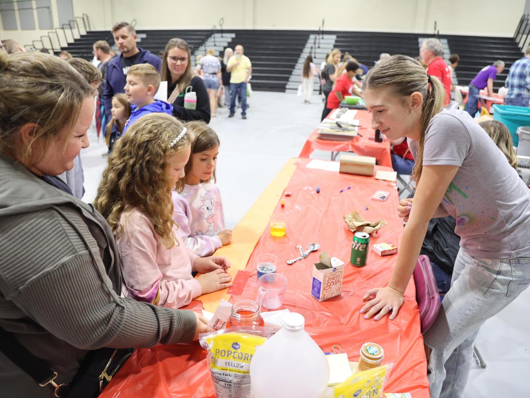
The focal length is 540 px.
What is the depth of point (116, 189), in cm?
151.1
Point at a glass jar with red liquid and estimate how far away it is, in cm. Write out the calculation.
Pixel: (245, 314)
Opposite edges: (230, 315), (260, 314)
Size in the image = √((260 − 230)² + (315 − 314)²) = 30 px
True size ≈ 7.5 cm
Distance from the camera = focal length × true size ÷ size in the image = 540 × 7.5 ÷ 30 = 135.0 cm
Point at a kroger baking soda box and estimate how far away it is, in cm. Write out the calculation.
Pixel: (327, 277)
Opposite edges: (323, 301), (331, 257)
Size in the image = √((331 − 323)² + (301 − 257)²) = 45 px
True size ≈ 13.2 cm
Distance from the camera = focal length × true size ÷ size in the image = 540 × 13.2 ÷ 45 = 158.4 cm
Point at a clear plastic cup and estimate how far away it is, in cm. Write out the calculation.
Pixel: (271, 291)
Opposite edges: (268, 309), (276, 273)
Size in the image = √((276 − 268)² + (309 − 273)²) = 37 px
True size ≈ 10.9 cm
Distance from the camera = focal length × true size ÷ size in the image = 540 × 10.9 ÷ 37 = 159.1 cm
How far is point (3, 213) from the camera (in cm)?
100.2
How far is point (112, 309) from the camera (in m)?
1.125
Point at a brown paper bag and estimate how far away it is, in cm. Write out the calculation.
Pixel: (362, 223)
Opposite edges: (344, 219), (384, 226)
Size in the image = √((384 − 344)² + (226 − 219)²) = 41 px
True size ≈ 15.6 cm
Distance from the camera = focal length × true size ÷ size in the image = 540 × 15.6 ÷ 41 = 205.5 cm
